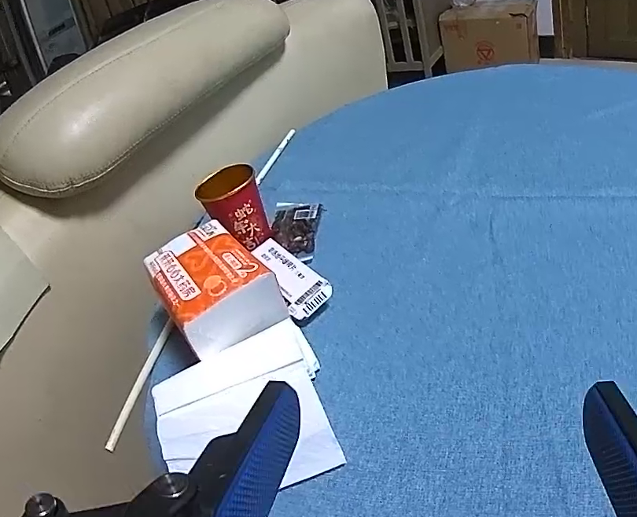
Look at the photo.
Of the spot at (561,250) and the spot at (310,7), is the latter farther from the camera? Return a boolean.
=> True
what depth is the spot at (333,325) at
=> Roughly 15.7 inches
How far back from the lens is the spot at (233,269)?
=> Roughly 14.8 inches
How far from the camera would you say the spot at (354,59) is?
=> Roughly 35.6 inches
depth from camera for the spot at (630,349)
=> Roughly 11.2 inches
